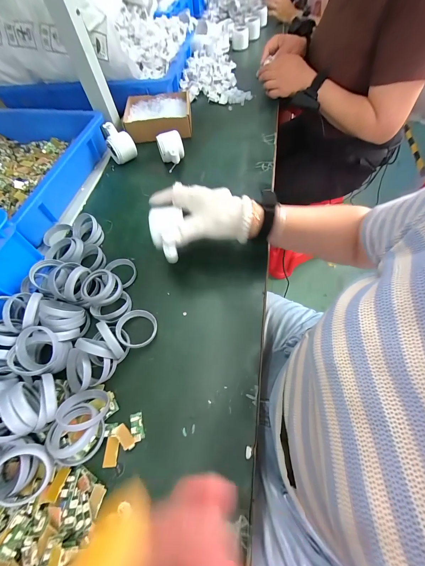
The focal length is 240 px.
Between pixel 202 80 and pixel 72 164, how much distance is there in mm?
511

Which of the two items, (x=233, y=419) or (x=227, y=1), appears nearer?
(x=233, y=419)

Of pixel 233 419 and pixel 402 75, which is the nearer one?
pixel 233 419

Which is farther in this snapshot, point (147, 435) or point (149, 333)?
point (149, 333)

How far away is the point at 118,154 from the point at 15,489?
61.9 cm

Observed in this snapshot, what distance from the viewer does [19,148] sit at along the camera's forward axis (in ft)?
2.164

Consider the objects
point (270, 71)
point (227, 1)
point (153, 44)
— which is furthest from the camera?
point (227, 1)

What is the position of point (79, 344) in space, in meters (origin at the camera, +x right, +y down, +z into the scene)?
(-0.175, 0.082, 0.313)

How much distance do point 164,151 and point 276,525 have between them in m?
0.728

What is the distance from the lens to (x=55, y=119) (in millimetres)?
636

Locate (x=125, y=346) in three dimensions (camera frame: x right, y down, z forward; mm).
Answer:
(-128, 93, 350)

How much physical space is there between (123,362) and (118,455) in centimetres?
11.2

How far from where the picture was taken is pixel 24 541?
0.840 ft

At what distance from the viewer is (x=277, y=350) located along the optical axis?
46.8 cm

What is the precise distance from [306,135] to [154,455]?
2.729ft

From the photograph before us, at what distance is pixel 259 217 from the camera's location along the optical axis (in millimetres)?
337

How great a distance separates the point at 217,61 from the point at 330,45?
0.384 meters

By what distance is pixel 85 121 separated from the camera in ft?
2.048

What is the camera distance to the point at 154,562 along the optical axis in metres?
0.102

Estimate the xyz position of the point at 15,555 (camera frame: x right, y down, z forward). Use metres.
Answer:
(-0.210, 0.291, 0.253)

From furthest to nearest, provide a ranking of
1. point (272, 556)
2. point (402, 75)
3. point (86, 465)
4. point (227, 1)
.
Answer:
point (227, 1) → point (402, 75) → point (272, 556) → point (86, 465)

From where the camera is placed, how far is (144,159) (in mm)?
621

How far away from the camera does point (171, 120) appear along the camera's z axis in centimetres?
58.7
